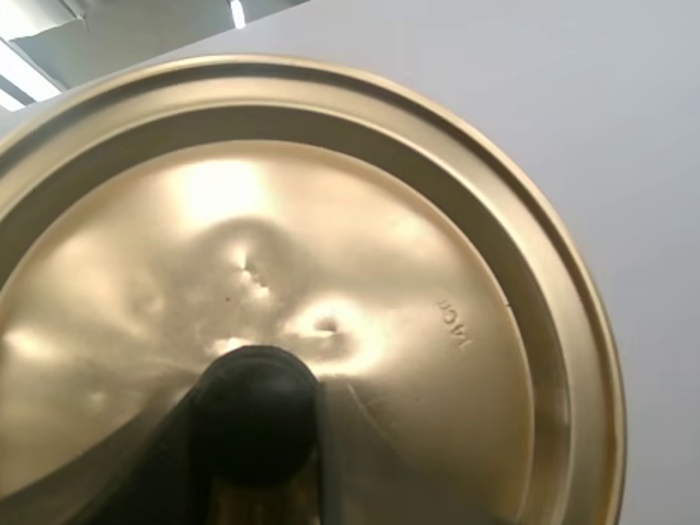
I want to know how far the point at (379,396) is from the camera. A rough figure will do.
~15 centimetres
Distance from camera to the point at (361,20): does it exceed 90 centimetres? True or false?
false
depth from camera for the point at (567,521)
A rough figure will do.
~14 centimetres
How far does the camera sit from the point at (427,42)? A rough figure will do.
~36 centimetres
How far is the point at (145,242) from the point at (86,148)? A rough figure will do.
~3 centimetres
